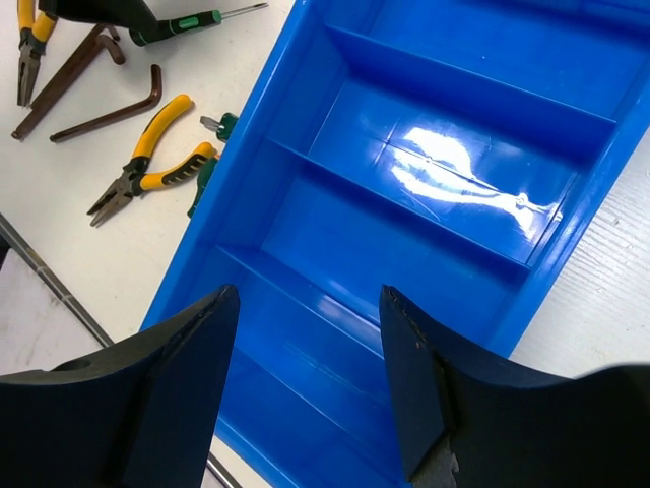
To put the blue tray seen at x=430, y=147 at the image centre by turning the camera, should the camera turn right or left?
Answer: right
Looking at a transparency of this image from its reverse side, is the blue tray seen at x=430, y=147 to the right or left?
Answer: left
